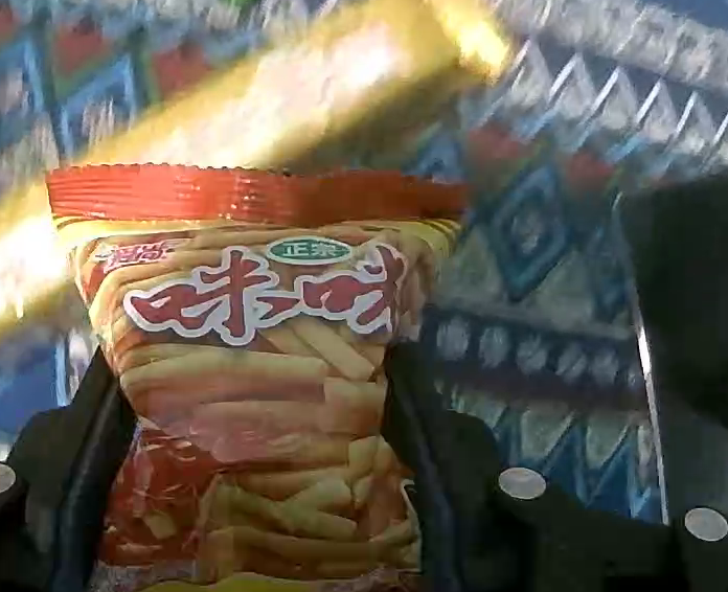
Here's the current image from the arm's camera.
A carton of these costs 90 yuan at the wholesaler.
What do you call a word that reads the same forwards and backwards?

A palindrome

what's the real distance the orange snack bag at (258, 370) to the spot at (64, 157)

13.0 cm.

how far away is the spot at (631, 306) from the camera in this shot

21.8 cm.

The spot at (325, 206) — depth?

12.0 cm.

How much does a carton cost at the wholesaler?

90 yuan

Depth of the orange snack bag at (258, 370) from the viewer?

9.8 cm.

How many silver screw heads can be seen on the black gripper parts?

Three silver screw heads can be seen.

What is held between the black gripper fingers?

A snack bag

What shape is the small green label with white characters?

The small green label is an oval.

